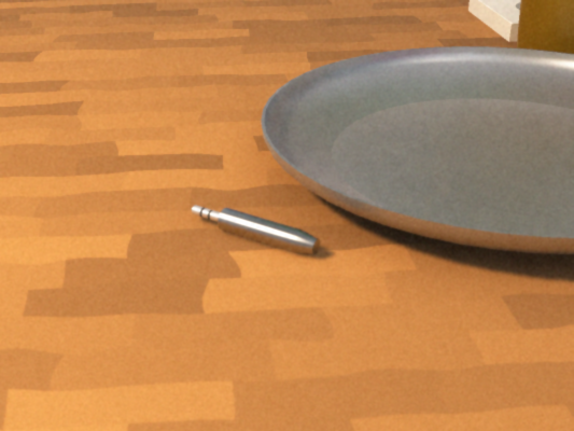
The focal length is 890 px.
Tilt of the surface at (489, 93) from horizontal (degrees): 14°
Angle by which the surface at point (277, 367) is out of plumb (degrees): 90°
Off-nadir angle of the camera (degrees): 63°
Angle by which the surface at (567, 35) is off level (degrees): 87°
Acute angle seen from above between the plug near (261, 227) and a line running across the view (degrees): 32°
